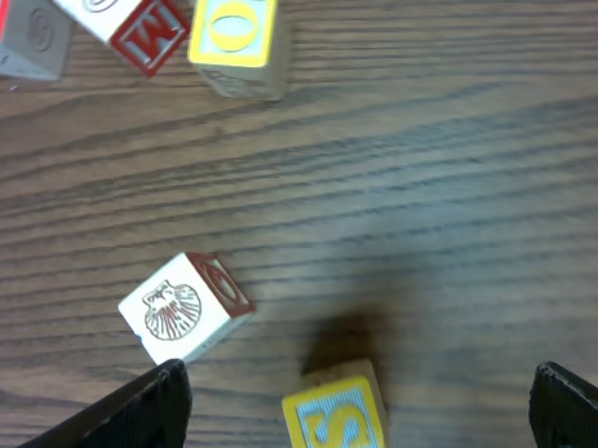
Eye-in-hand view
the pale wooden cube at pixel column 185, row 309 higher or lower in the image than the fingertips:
higher
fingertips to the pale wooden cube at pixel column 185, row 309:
76 millimetres
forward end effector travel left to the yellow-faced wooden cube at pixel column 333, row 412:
26 millimetres
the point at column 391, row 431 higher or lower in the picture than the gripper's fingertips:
lower
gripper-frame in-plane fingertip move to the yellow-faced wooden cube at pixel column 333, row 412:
8 millimetres left; 38 millimetres down
